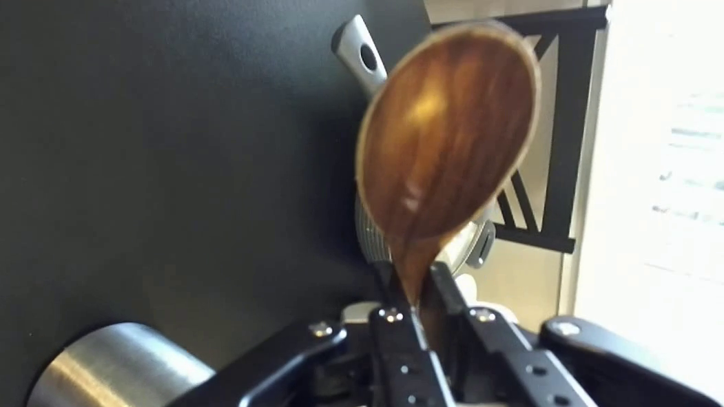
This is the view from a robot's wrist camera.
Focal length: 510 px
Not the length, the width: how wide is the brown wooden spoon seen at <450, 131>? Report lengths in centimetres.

6.6 centimetres

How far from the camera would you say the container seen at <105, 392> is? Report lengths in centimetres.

34.8 centimetres

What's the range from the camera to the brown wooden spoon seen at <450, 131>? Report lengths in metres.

0.148 metres

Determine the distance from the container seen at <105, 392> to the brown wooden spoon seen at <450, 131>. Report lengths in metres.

0.305 metres

